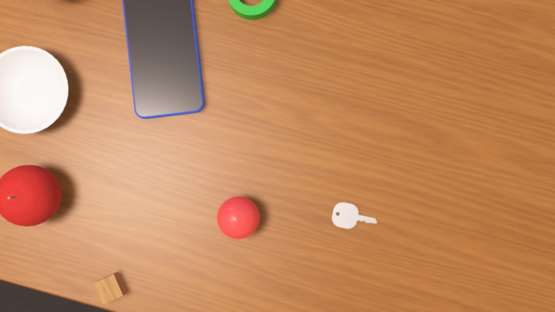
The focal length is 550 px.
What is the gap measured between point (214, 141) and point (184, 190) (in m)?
0.06

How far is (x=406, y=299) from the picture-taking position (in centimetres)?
56.9

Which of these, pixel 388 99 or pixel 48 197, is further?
pixel 388 99

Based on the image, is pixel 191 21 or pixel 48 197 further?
pixel 191 21

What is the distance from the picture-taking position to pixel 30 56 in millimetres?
569

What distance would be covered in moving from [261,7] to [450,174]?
10.20 inches

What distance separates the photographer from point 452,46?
1.873 feet

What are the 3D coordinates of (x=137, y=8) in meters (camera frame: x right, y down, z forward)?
(-0.145, -0.153, 0.572)

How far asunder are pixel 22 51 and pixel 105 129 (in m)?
0.11

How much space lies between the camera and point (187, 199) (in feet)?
1.89

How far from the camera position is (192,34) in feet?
1.87

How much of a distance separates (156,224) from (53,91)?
0.578ft

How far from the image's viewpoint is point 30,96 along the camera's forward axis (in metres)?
0.58

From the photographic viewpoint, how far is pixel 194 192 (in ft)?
1.89

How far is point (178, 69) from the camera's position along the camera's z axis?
1.871 feet

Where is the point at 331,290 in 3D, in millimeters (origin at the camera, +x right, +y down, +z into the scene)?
(56, 139, 571)

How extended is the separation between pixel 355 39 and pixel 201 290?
1.006 ft

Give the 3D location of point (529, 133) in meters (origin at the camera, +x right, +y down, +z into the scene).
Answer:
(0.260, -0.023, 0.568)

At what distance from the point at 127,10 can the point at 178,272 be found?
10.93 inches

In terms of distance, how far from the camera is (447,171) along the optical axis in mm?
569
